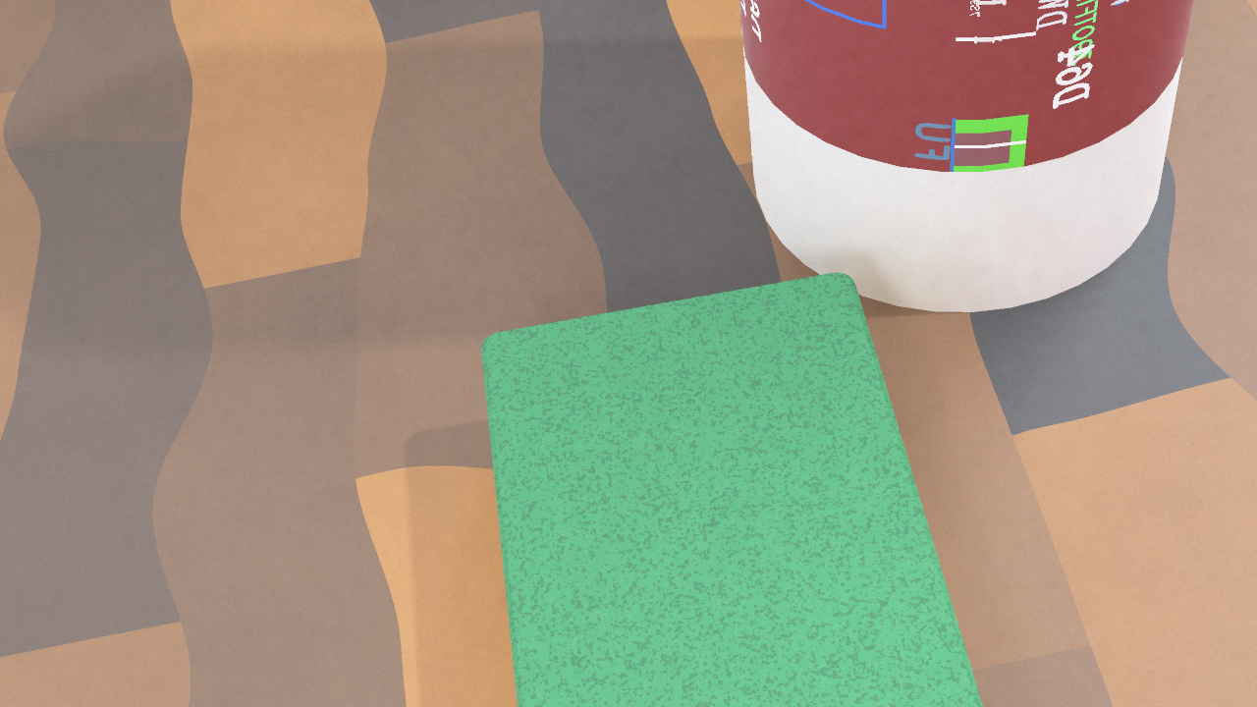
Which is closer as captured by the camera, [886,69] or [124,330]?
[886,69]

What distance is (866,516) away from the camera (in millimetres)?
280

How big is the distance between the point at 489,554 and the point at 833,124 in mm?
104

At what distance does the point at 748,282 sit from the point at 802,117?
45mm

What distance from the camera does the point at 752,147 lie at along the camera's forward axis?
363mm

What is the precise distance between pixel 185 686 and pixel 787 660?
0.379 feet

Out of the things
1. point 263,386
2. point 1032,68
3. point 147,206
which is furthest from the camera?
point 147,206

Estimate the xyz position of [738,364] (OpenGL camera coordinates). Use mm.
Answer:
(20, -2, -304)

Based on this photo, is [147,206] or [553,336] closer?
[553,336]

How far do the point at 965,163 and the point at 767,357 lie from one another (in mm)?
52

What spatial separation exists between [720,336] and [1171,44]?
0.327 ft

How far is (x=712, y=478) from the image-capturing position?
28.9 centimetres

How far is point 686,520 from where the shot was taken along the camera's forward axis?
28.4 cm

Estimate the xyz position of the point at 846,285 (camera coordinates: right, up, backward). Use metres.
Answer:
(0.040, 0.013, -0.313)

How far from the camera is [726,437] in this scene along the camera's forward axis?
0.294 m

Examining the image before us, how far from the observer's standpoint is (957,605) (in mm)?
301

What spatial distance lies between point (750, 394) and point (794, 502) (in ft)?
0.080

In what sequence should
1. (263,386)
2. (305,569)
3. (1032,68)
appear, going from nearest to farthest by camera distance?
(1032,68) → (305,569) → (263,386)

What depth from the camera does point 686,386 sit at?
0.302m

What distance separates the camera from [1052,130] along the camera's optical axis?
307 mm

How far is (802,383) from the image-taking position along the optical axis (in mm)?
299

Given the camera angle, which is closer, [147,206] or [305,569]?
[305,569]

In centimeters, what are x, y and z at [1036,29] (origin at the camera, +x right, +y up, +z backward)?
(7.0, 5.5, -28.8)
